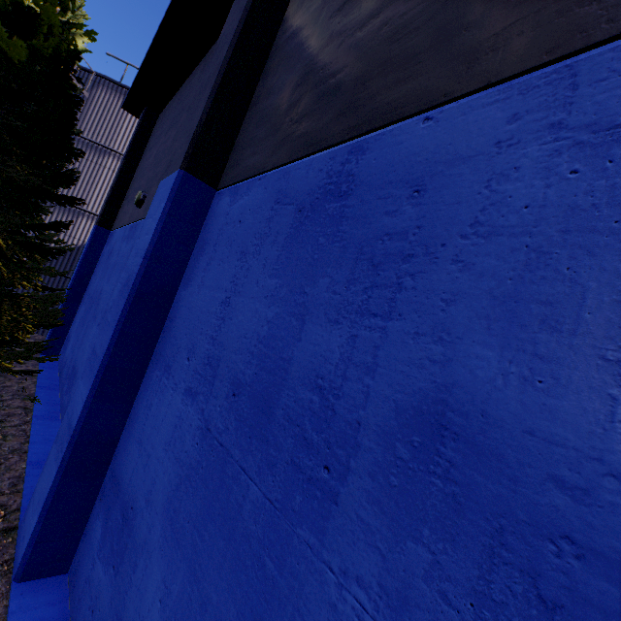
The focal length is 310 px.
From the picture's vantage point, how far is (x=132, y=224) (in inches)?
334

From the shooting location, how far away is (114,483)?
3508 millimetres

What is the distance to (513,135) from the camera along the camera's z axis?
139 centimetres

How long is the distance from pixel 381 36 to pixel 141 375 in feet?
13.9

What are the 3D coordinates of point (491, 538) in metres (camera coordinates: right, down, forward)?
(0.59, 0.74, 1.01)

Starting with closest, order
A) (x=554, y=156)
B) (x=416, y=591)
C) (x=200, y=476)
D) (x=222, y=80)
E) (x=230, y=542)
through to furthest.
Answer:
(x=416, y=591)
(x=554, y=156)
(x=230, y=542)
(x=200, y=476)
(x=222, y=80)

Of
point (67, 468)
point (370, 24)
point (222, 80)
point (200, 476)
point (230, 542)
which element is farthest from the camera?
point (222, 80)

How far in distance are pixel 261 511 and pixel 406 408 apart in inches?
42.7

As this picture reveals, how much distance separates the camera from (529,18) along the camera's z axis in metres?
1.52

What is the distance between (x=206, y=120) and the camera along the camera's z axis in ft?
13.0

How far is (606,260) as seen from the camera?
102cm

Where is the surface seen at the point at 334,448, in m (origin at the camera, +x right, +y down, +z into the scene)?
(0.12, 0.69, 1.55)

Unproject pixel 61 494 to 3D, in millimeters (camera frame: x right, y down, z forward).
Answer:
(-2840, 2098, 3543)

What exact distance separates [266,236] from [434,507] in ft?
7.51

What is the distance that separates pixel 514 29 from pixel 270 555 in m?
2.97

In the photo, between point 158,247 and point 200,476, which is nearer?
point 200,476

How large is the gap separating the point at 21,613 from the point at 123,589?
1601 mm

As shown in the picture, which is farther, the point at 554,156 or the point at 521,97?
the point at 521,97

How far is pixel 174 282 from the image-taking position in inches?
157

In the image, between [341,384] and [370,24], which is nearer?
[341,384]

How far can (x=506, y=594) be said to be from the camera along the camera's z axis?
946mm

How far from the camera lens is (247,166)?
362cm

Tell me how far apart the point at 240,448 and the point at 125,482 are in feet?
6.95
